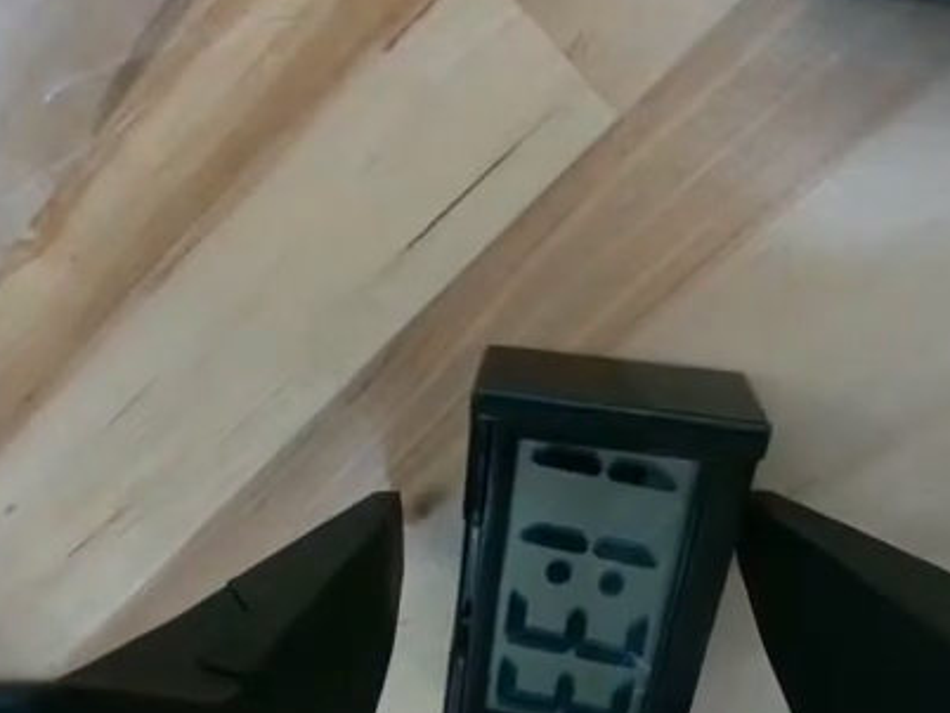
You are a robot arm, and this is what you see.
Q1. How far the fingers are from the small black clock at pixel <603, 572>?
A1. Approx. 2.0 cm

